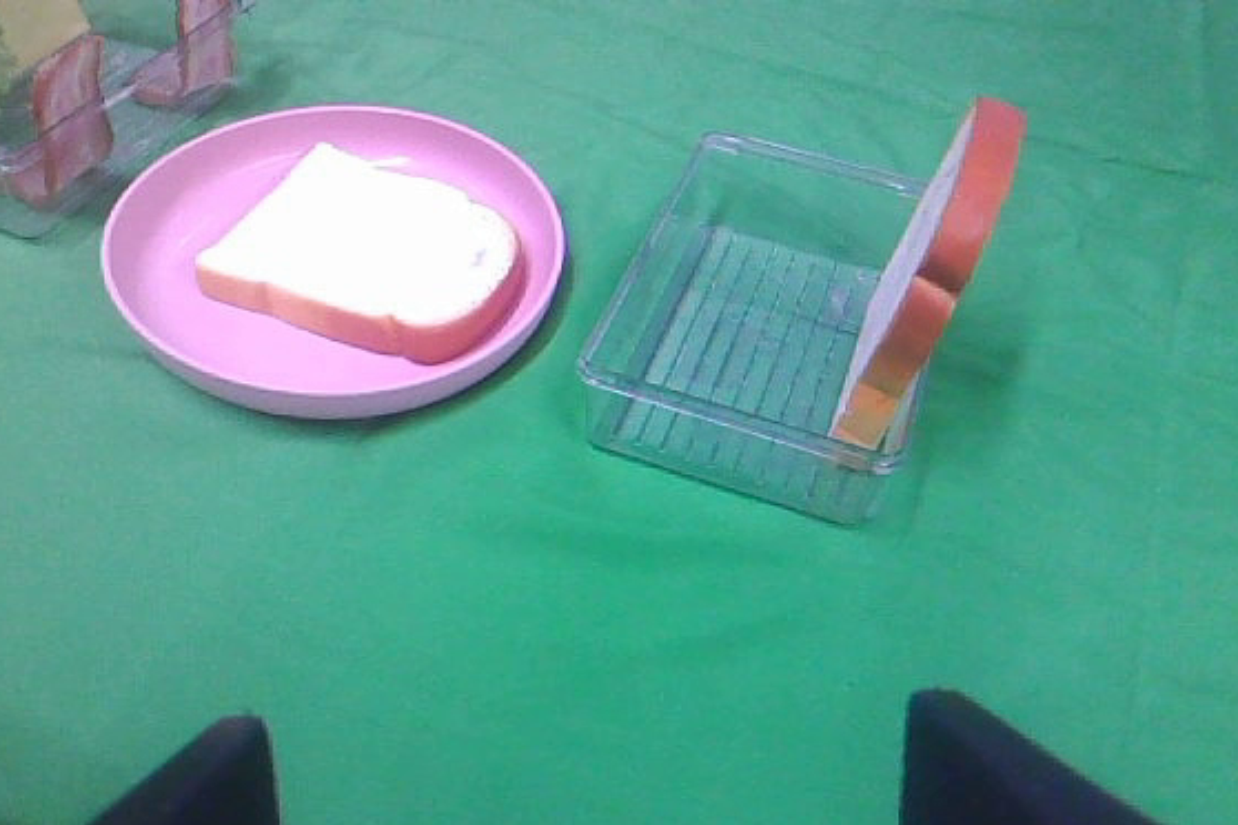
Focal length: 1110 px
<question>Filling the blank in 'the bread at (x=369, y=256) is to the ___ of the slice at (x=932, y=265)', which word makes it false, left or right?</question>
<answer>right</answer>
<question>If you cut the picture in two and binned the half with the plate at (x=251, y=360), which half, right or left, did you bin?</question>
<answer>left</answer>
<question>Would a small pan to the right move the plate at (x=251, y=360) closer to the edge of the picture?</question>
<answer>yes</answer>
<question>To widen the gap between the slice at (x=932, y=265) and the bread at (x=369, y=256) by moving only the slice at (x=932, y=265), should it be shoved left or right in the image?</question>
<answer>right</answer>
